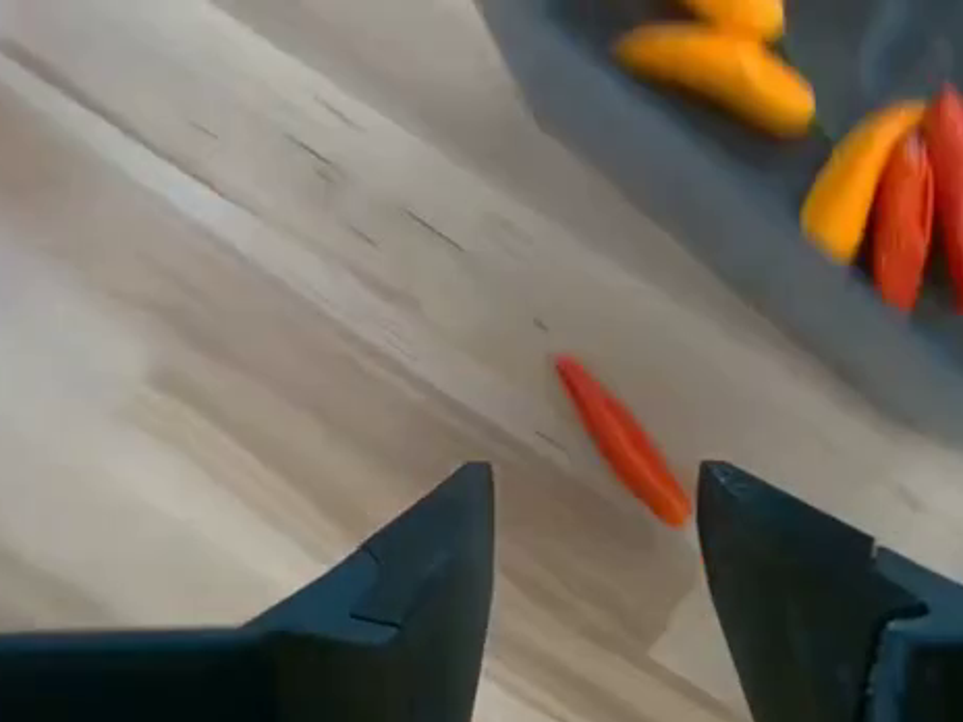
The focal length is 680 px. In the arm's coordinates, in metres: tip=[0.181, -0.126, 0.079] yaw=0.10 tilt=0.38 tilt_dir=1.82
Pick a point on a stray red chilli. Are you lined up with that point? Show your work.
Stray red chilli: pixel (621, 440)
Going straight down, the gripper lands at: (603, 448)
Error right in the image ≈ 0.005 m
Error up in the image ≈ 0.002 m
Image right, in the arm's axes = (cos(yaw), sin(yaw)) = (cos(0.10), sin(0.10)) = (0.995, 0.100)
Image up, in the arm's axes = (-sin(yaw), cos(yaw)) = (-0.100, 0.995)
Move = error right × image right + error up × image up = 0.005 × (0.995, 0.100) + 0.002 × (-0.100, 0.995) = (0.005, 0.002) m
Goal = tip + move = (0.181, -0.126) + (0.005, 0.002) = (0.186, -0.124) m
Distance to move = √(0.005² + 0.002²) = 0.005 m
Lined up (within 0.02 m)? 0.005 < 0.02, so yes
